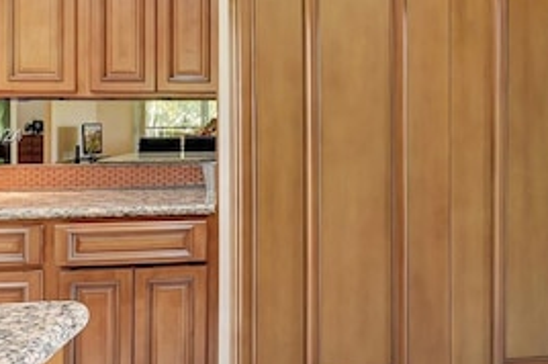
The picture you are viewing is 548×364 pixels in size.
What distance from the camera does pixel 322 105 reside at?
255 cm

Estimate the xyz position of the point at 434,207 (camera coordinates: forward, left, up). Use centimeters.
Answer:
(256, -63, -10)

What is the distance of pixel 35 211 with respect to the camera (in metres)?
2.86

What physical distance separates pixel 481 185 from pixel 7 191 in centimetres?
224

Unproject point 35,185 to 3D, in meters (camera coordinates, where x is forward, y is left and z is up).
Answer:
(3.48, 1.09, 0.00)

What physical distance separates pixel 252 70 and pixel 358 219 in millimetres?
691

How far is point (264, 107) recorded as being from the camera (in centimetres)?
256

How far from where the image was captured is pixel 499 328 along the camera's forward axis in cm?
258

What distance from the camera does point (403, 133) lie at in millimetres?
2533

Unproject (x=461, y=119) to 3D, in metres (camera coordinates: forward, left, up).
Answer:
(2.53, -0.73, 0.24)

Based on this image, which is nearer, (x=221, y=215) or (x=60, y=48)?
(x=221, y=215)

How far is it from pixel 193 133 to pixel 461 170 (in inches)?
54.4

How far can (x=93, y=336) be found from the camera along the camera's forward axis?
2.88 meters

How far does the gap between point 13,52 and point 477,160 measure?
6.72 ft

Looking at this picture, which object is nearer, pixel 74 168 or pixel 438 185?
pixel 438 185

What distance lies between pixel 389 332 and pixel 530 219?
2.33ft

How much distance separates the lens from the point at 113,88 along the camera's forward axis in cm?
309

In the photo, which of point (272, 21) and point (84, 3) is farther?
point (84, 3)

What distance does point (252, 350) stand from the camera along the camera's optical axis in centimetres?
264

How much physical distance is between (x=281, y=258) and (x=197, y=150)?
0.97m

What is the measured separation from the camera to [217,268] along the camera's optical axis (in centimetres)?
283
